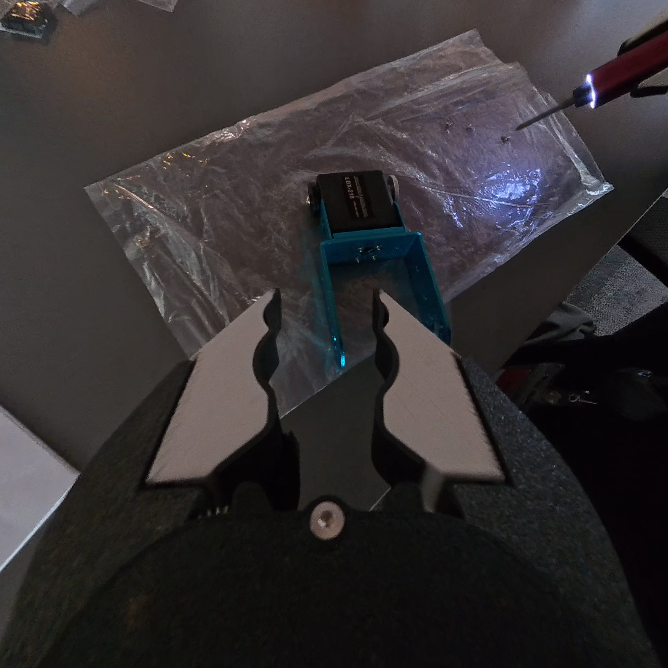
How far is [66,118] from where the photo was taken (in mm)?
185

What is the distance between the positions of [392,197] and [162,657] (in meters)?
0.190

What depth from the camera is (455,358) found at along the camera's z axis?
0.308 feet

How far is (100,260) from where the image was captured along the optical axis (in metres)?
0.166

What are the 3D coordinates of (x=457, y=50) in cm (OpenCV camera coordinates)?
(9.9, -22.7, 23.6)

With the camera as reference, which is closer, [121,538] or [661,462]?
[121,538]

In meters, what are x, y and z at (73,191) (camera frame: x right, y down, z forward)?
(-0.152, -0.083, 0.174)

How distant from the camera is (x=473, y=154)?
212 mm

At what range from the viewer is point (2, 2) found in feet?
0.632

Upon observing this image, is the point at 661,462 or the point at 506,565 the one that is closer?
the point at 506,565

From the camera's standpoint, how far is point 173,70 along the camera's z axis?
202 millimetres

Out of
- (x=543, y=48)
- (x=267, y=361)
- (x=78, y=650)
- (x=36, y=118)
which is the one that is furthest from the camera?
(x=543, y=48)

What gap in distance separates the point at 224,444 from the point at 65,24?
31.7 cm

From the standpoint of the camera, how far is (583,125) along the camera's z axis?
230 mm

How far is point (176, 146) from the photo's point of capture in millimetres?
189

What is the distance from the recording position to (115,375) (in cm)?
15.4

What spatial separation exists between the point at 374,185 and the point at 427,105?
4.07 inches

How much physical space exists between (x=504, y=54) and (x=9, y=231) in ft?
1.207

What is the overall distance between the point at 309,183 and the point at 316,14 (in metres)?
0.171

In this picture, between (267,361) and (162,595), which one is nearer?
(162,595)

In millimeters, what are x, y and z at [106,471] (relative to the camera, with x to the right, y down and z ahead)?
(-46, 28, 63)

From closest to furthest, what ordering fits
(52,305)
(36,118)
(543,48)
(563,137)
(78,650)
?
(78,650) → (52,305) → (36,118) → (563,137) → (543,48)

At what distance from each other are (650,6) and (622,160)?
20.3 cm
